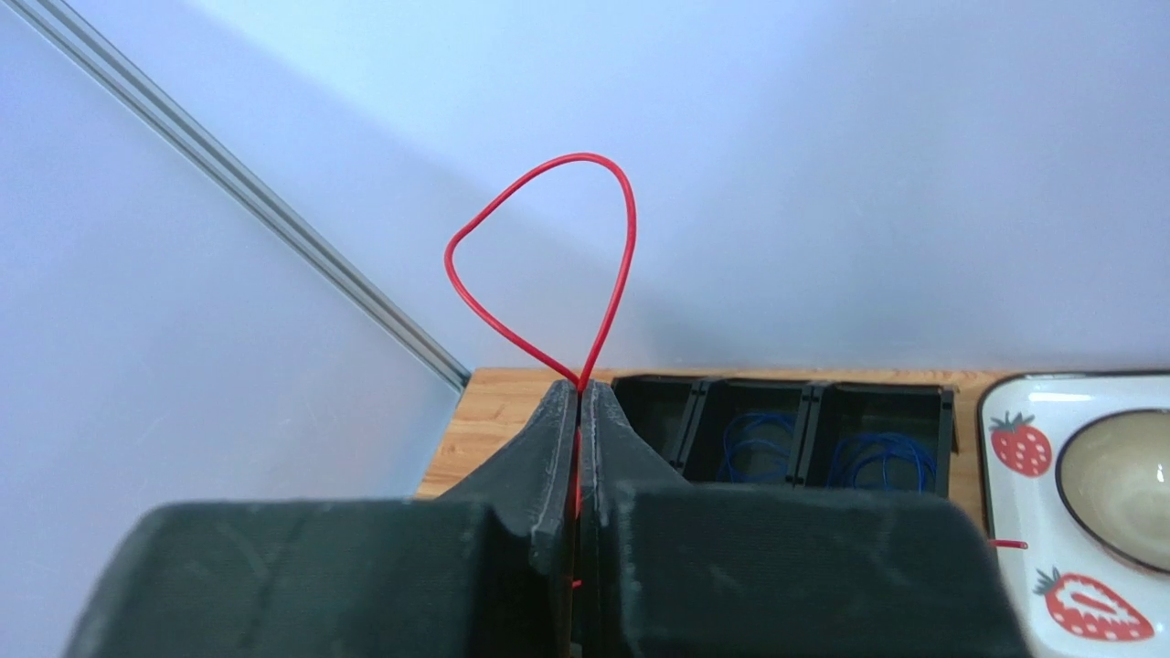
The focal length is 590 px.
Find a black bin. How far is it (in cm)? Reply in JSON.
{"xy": [866, 417], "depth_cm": 61.9}
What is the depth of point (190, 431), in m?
0.711
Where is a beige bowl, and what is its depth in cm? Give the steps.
Location: (1115, 455)
Edges: (1112, 415), (1112, 549)
Size in pixels = 549 - 415 = 134 px
Physical size ~ 10.2 cm
Depth = focal length * physical size / size in pixels = 590 * 10.2 / 134 = 44.9 cm
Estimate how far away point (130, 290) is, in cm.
66.9
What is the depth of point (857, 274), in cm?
54.7
